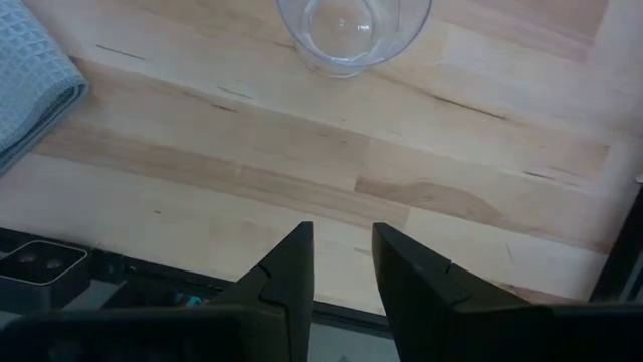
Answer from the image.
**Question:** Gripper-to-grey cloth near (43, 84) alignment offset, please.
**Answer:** 188 mm to the left; 39 mm up

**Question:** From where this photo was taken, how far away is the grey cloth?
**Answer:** 208 mm

